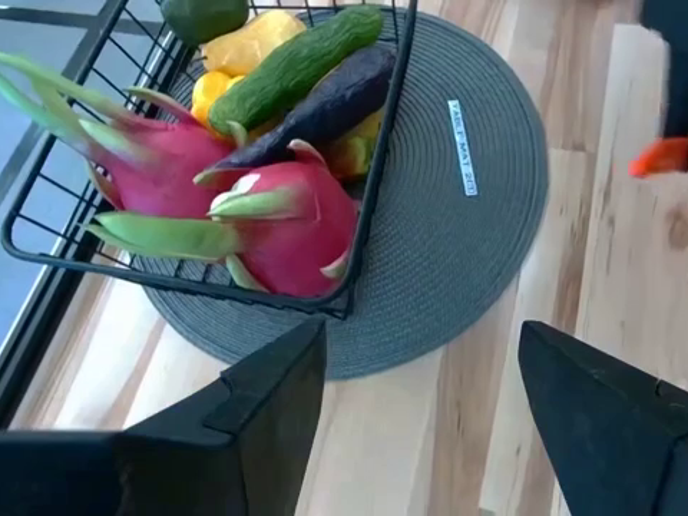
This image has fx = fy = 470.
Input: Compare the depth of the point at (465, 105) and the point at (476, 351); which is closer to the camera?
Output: point at (476, 351)
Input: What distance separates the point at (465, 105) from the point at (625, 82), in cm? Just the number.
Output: 13.5
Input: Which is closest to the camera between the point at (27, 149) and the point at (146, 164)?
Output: point at (146, 164)
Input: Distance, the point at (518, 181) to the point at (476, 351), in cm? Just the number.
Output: 14.0
